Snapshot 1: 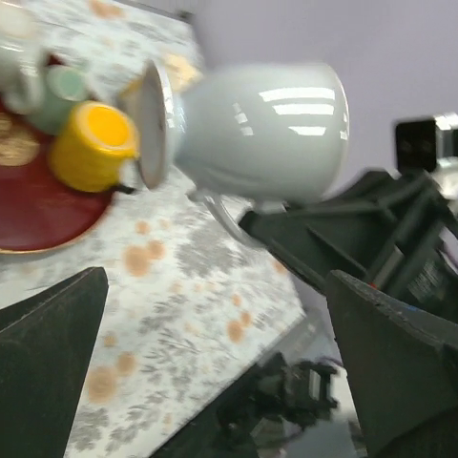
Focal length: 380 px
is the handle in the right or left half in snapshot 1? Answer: left
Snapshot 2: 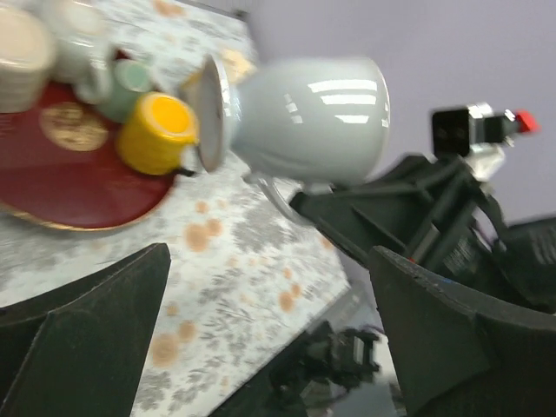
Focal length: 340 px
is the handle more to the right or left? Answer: left
